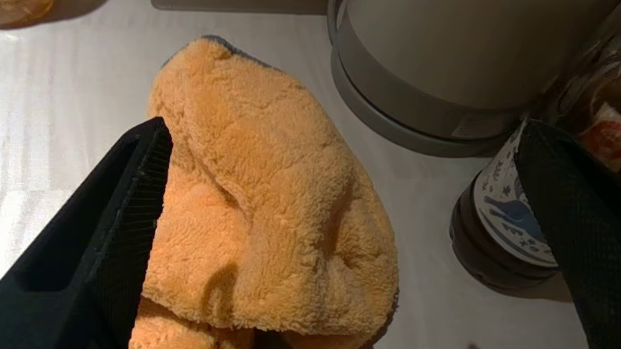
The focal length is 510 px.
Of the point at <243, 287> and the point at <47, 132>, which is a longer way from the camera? the point at <47, 132>
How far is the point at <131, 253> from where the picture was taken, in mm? ~98 mm
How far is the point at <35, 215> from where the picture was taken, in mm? ~256 mm
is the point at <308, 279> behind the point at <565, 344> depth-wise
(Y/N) N
